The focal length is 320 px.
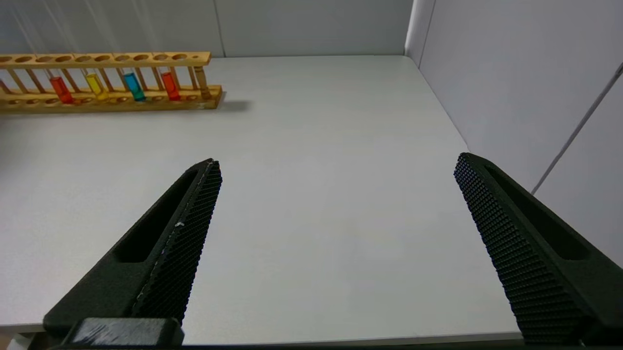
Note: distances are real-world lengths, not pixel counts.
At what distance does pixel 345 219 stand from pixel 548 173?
9.06 inches

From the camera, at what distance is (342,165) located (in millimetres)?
459

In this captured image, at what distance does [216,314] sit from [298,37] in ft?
2.135

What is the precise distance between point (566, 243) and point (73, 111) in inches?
26.11

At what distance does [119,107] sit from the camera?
54.6cm

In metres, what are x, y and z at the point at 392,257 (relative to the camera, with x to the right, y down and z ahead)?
(0.084, 0.083, 0.337)

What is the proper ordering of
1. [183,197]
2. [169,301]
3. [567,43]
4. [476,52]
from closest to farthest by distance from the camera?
[169,301], [183,197], [567,43], [476,52]

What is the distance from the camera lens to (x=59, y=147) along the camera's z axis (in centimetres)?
44.5

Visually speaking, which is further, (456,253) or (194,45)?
(194,45)

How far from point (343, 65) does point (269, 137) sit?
34.2cm

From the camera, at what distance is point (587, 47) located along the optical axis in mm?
302

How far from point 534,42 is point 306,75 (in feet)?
1.431

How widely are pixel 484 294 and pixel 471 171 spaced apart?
25.3cm

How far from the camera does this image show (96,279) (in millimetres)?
64

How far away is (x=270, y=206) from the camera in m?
0.384

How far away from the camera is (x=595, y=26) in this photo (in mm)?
296

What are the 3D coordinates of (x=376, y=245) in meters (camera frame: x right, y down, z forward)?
(0.069, 0.073, 0.349)

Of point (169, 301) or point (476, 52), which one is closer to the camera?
point (169, 301)

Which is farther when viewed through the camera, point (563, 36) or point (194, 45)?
point (194, 45)

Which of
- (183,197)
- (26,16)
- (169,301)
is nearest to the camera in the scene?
(169,301)

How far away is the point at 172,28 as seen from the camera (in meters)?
0.697

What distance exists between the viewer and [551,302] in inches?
2.90

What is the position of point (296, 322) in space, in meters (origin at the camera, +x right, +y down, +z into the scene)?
(-0.015, 0.124, 0.273)
